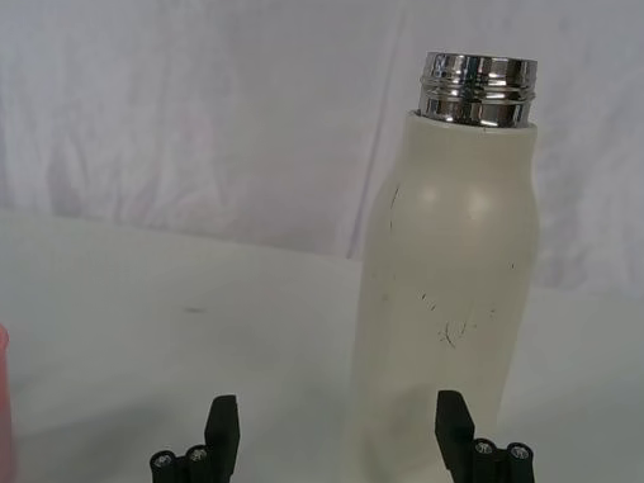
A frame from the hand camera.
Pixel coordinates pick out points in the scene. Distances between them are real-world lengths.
distance the spot at pixel (184, 341) and the spot at pixel (481, 469)
Answer in a sentence.
Answer:
The spot at pixel (184, 341) and the spot at pixel (481, 469) are 30.9 centimetres apart.
How far is it from the spot at pixel (302, 386) over to the spot at pixel (197, 231)? Answer in a sentence.
Answer:
The direct distance between the spot at pixel (302, 386) and the spot at pixel (197, 231) works out to 35.4 centimetres.
Depth ordering question: the spot at pixel (197, 231) in front of the spot at pixel (212, 38) relative to the camera?
Answer:
No
how much behind the spot at pixel (487, 353) is the spot at pixel (184, 341)
Answer in a sentence.
Answer:
The spot at pixel (184, 341) is farther from the camera than the spot at pixel (487, 353) by 22.2 centimetres.
Of the spot at pixel (524, 69) and the spot at pixel (302, 386), which lies nearer to the camera? Answer in a sentence.
Answer:
Depth-wise, of the spot at pixel (524, 69) and the spot at pixel (302, 386), the nearer is the spot at pixel (524, 69).
From the spot at pixel (524, 69), how far is the spot at pixel (212, 38)? Answer in a sentence.
Answer:
The direct distance between the spot at pixel (524, 69) and the spot at pixel (212, 38) works out to 48.1 centimetres.
what depth is the spot at pixel (481, 469) at
Answer in a sentence.
Answer:
The spot at pixel (481, 469) lies at roughly 14.2 centimetres from the camera.
